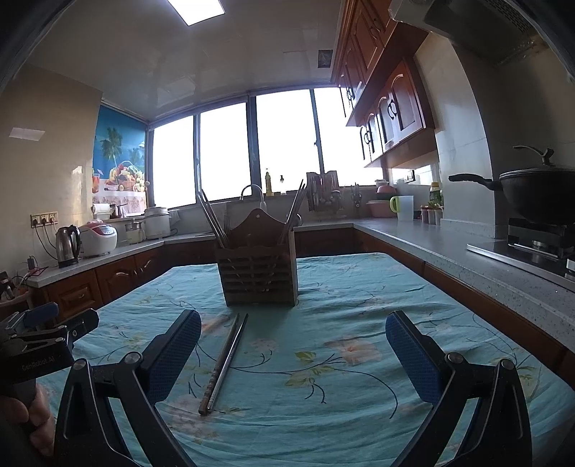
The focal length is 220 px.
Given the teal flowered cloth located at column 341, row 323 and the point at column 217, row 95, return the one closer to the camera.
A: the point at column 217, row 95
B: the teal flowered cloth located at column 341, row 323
B
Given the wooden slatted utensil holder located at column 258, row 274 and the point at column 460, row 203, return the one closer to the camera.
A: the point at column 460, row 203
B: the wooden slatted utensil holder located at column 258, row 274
B
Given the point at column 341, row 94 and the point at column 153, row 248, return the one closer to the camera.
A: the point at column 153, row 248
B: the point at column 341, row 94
A
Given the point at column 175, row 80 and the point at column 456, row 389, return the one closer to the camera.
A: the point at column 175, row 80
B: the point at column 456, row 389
B
